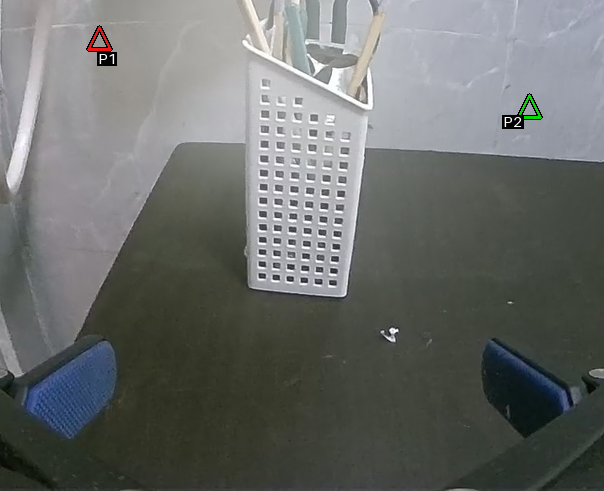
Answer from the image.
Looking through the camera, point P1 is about 0.577 m away.
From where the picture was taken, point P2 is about 0.622 m away.
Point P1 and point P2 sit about 0.500 m from each other.
